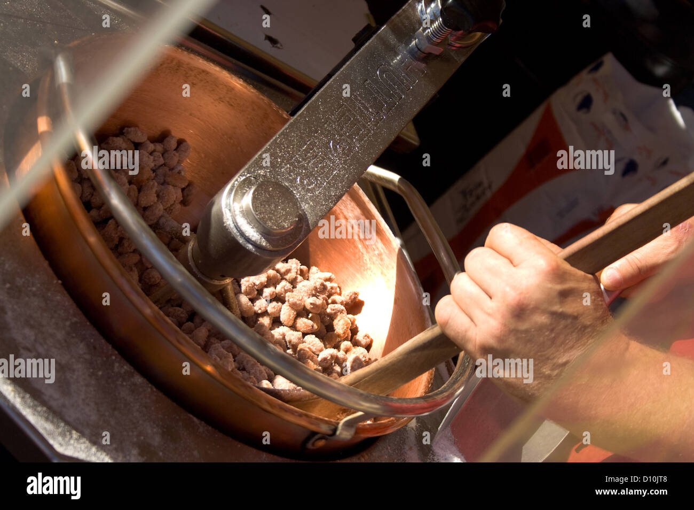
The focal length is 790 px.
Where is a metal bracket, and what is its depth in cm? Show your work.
Pixel: (339, 432)
Opposite edges: (304, 447), (375, 415)
Size in the image = √((375 - 304)² + (447 - 415)²) = 78 px
True size ≈ 6.9 cm
Depth = focal length × true size / size in the image = 790 × 6.9 / 78 = 69.9 cm
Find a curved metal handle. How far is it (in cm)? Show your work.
Pixel: (220, 310)
Opposite edges: (53, 74), (417, 415)
Size in the image = √((417 - 53)² + (415 - 74)²) = 499 px
True size ≈ 37.9 cm
Depth = focal length × true size / size in the image = 790 × 37.9 / 499 = 60.0 cm
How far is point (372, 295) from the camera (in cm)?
98.5
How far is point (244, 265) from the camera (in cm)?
76.3
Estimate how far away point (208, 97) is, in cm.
89.2
